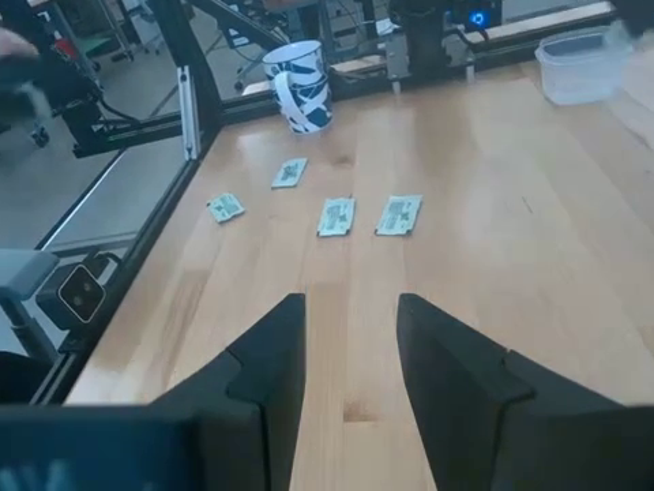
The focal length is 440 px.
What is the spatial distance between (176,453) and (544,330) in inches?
12.11

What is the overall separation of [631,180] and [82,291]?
0.505 m

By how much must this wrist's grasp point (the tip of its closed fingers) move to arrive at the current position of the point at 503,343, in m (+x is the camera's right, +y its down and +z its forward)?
(0.110, 0.047, 0.187)

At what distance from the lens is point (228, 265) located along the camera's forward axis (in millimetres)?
440

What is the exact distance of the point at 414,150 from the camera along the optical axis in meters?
0.527

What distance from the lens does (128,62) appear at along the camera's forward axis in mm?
4818

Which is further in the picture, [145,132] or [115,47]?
[115,47]

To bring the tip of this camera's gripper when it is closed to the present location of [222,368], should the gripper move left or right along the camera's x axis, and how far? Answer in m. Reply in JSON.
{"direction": "left", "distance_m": 0.023}

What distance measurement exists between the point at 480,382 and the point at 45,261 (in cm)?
47.2

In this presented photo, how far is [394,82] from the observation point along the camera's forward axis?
678 mm

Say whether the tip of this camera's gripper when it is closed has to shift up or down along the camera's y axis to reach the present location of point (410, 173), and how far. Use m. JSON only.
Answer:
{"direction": "up", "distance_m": 0.098}

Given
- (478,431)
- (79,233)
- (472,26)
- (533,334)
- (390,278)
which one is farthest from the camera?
(79,233)

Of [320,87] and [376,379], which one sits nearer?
[376,379]

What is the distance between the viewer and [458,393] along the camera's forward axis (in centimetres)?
7.3

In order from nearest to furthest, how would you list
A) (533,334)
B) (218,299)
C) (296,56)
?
1. (533,334)
2. (218,299)
3. (296,56)

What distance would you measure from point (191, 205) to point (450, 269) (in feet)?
1.136

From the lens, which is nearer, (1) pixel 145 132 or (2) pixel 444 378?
(2) pixel 444 378

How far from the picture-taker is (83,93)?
739mm

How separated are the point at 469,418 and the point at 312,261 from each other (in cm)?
34.5

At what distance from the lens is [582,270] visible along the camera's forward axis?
1.071ft

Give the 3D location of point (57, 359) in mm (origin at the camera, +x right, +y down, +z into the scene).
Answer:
(-241, 102, 383)

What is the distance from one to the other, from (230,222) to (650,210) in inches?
15.66

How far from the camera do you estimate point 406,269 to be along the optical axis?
0.373 meters

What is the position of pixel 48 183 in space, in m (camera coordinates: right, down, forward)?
(-1.973, -0.439, 3.028)

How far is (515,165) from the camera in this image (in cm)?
45.1

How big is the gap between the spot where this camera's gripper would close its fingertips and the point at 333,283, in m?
0.273

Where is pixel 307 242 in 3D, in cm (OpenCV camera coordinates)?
(-2.0, -0.3, 43.7)
